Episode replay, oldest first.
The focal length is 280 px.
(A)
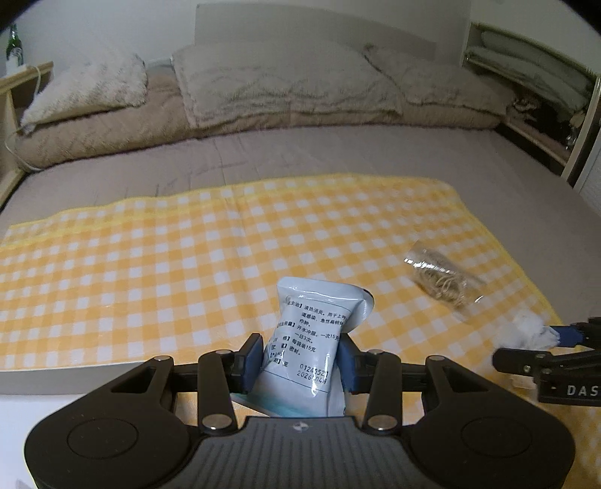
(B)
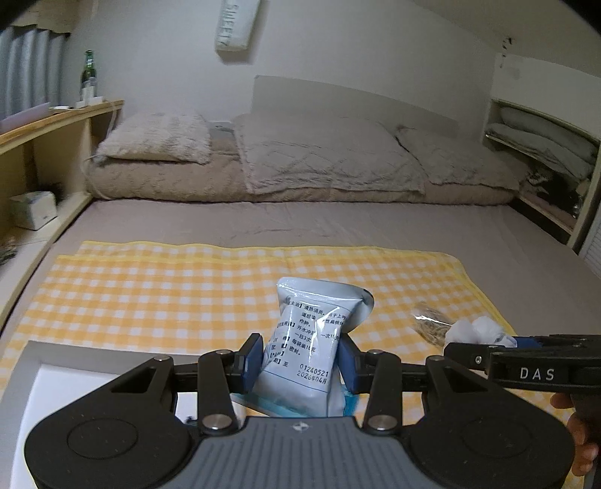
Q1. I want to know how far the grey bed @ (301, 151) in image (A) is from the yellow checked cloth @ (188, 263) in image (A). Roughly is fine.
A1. around 39 cm

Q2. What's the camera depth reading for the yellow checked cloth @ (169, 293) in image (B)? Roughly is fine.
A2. around 46 cm

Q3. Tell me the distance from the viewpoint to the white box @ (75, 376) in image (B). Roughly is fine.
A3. around 27 cm

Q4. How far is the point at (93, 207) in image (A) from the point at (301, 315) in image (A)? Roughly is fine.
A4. around 46 cm

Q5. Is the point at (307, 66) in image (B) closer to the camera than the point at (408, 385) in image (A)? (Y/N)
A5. N

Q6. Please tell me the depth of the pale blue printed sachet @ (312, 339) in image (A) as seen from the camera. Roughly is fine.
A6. around 14 cm

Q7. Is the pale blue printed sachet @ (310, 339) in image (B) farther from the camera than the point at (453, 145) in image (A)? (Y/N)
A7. N

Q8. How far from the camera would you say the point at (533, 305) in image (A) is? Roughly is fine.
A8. around 35 cm

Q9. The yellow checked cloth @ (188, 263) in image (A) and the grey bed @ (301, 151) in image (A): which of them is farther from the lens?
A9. the grey bed

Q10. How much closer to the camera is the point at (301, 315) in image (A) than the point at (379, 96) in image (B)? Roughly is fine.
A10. 93 cm

